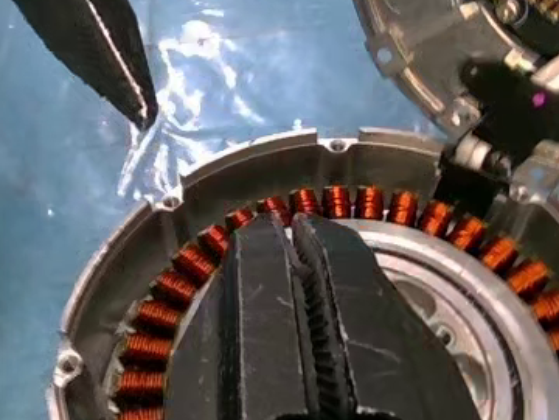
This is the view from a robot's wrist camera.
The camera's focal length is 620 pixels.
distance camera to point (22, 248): 13.7 centimetres
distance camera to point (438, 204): 11.8 centimetres
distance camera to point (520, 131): 11.0 centimetres
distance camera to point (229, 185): 12.2 centimetres
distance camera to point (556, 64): 10.4 centimetres
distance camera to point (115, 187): 15.0 centimetres
